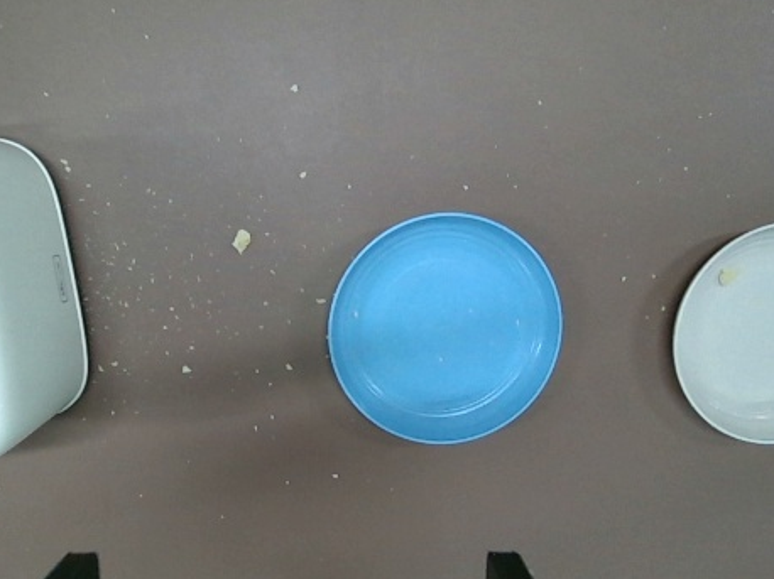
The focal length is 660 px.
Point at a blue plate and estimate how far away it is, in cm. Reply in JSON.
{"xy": [445, 311], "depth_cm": 56.4}
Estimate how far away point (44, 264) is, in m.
0.484
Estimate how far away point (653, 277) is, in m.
0.570
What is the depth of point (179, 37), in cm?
52.0
